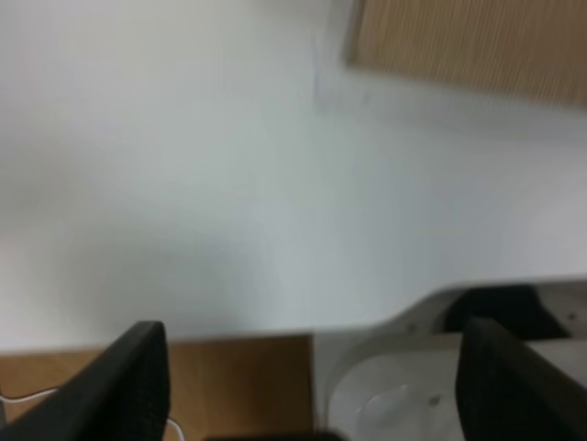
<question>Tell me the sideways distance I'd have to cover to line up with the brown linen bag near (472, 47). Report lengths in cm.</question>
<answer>right by 9.4 centimetres</answer>
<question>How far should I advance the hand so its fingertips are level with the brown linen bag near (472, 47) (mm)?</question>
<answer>221 millimetres</answer>
